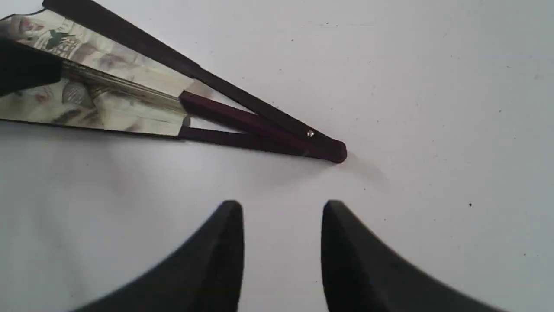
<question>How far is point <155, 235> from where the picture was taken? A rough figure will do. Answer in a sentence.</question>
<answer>It's 0.31m away.</answer>
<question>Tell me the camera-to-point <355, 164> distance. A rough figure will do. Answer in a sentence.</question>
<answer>It's roughly 0.29m from the lens.</answer>
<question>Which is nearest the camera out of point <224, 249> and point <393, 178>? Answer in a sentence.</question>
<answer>The nearer one is point <224, 249>.</answer>
